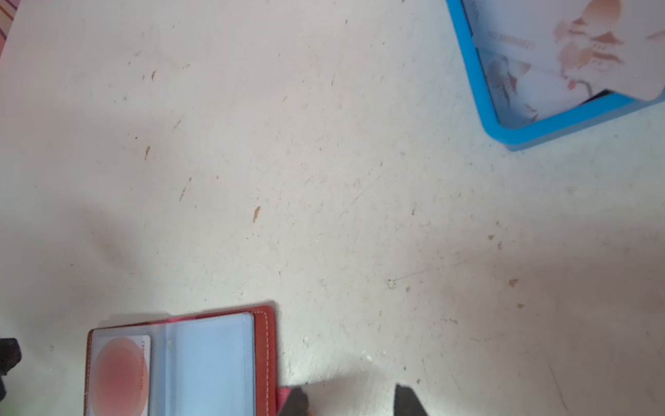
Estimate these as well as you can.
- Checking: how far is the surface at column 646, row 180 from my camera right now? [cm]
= 13
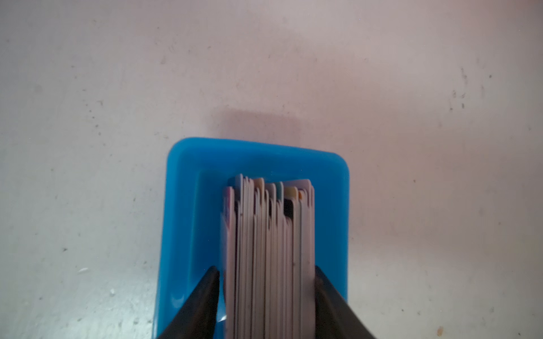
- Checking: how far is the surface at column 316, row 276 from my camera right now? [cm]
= 8
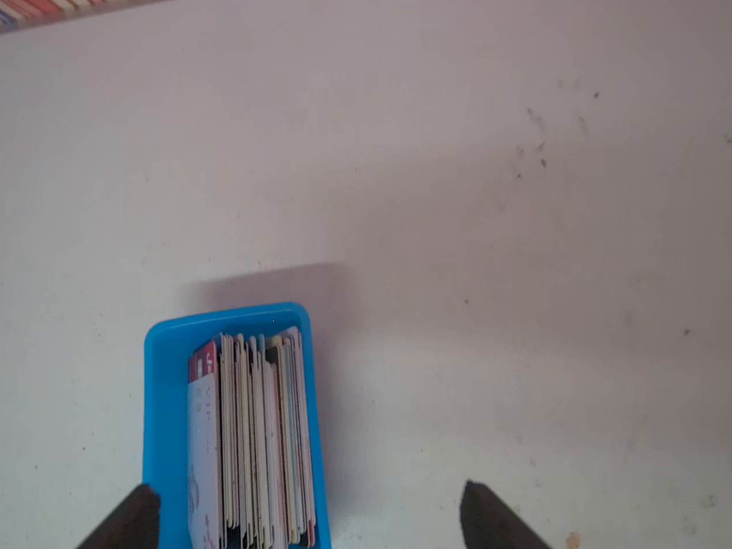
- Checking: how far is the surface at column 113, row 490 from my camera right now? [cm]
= 22
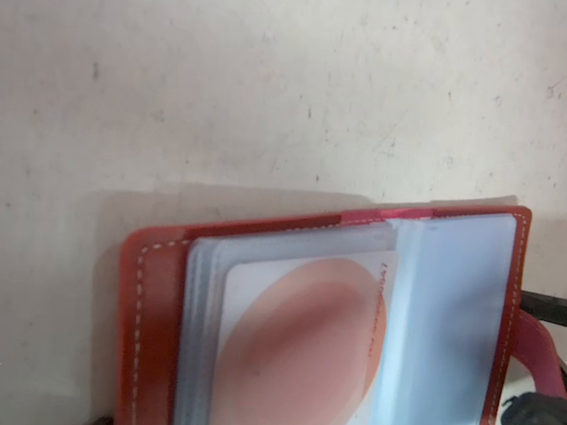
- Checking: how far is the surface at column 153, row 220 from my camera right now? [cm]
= 10
